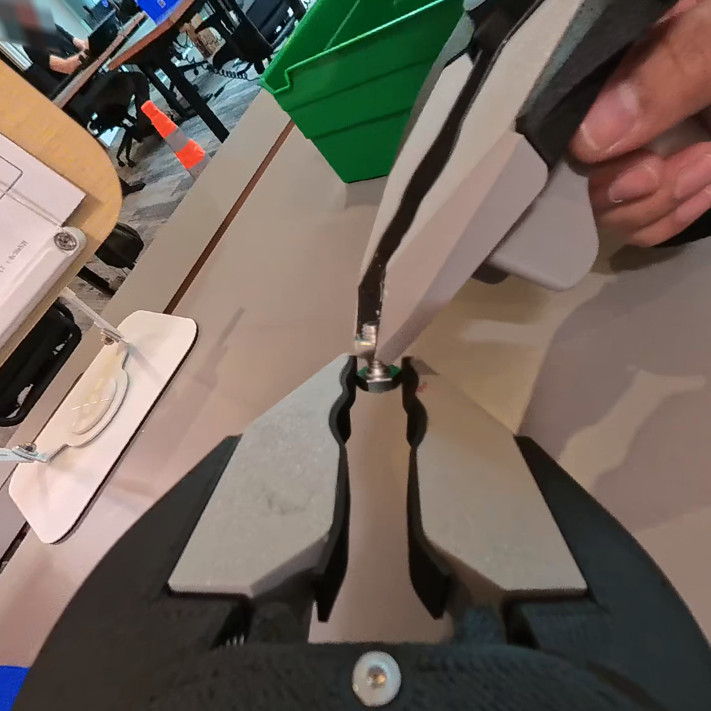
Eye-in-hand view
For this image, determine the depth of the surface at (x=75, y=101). 368.5 cm
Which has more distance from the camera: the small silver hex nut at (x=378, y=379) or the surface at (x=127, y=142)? The surface at (x=127, y=142)
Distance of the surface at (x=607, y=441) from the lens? 16.3 cm
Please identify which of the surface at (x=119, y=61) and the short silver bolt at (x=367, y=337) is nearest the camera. The short silver bolt at (x=367, y=337)
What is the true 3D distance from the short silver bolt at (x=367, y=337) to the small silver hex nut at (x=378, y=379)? 1.5 cm
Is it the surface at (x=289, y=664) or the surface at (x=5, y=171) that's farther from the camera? The surface at (x=5, y=171)
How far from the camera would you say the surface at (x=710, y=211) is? 15.8 cm
